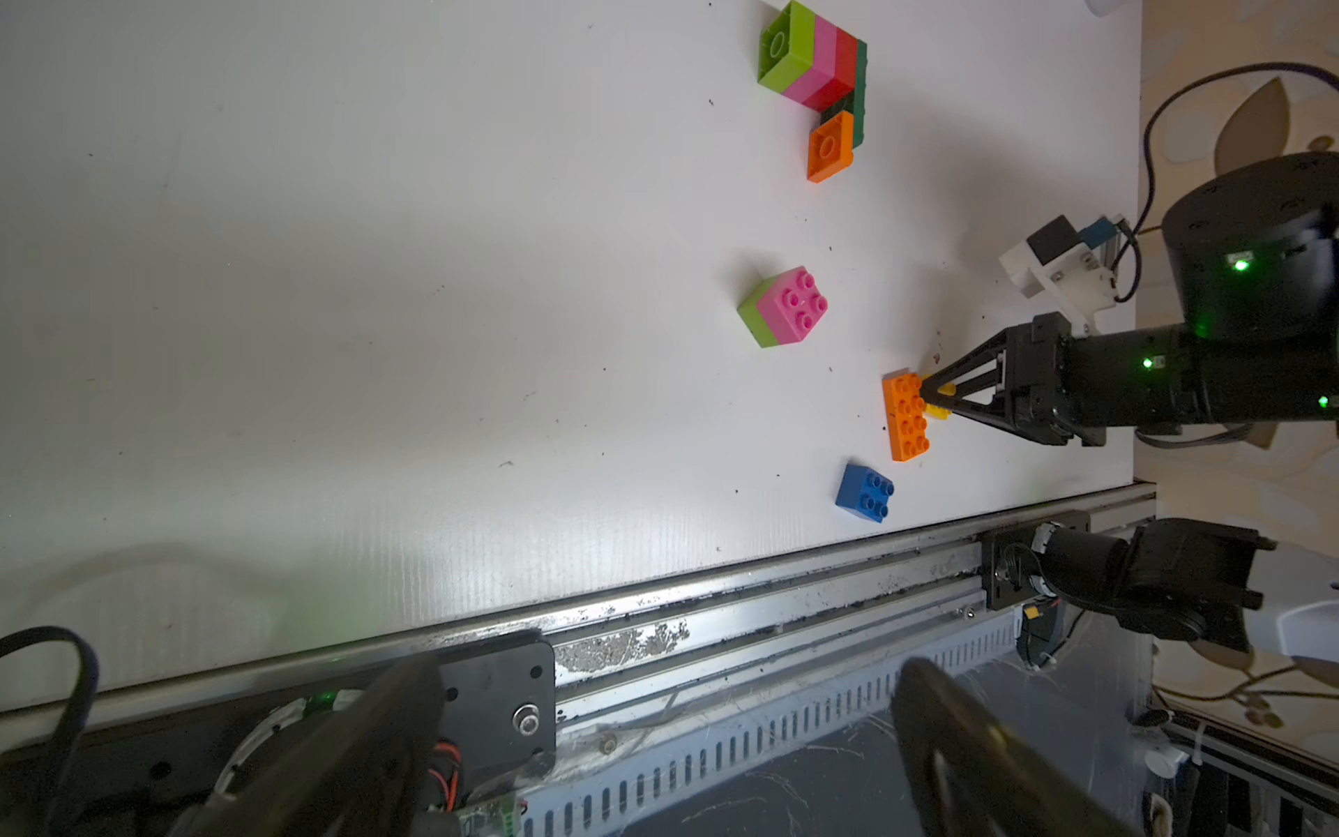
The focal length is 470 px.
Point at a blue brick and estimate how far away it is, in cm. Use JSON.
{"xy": [866, 493], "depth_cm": 34.0}
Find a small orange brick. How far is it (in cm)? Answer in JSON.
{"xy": [831, 148], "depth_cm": 31.9}
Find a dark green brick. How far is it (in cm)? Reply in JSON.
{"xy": [859, 78], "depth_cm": 31.1}
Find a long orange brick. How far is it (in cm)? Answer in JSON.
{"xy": [908, 420], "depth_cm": 37.8}
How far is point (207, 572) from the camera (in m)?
0.190
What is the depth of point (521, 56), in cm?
24.1
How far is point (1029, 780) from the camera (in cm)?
6.3
